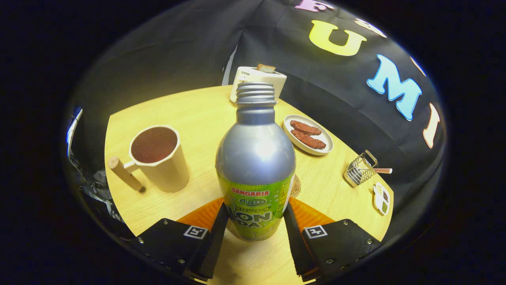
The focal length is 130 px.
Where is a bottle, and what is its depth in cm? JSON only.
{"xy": [255, 158], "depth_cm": 7.8}
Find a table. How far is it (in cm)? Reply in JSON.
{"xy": [197, 114], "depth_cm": 40.2}
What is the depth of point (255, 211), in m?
0.09
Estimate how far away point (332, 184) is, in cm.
28.9
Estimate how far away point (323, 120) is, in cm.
60.2
